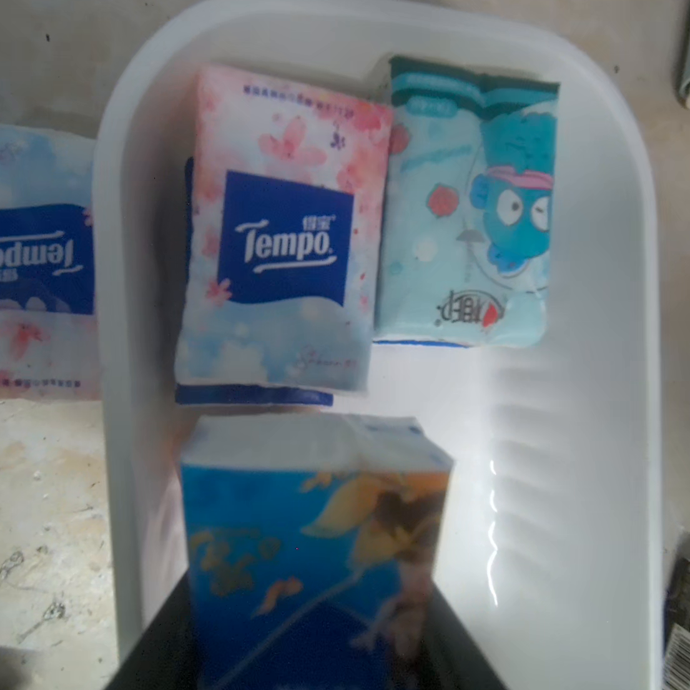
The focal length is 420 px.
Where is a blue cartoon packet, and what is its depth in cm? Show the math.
Location: (465, 243)
Opposite edges: (459, 344), (475, 74)
Size in pixels = sqrt((475 - 459)^2 + (344 - 74)^2) = 270 px
Real size ≈ 7.4 cm
Distance = focal length * real size / size in pixels = 420 * 7.4 / 270 = 11.5 cm
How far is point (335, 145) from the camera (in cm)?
11.0
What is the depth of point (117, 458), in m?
0.098
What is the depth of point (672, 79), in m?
0.223
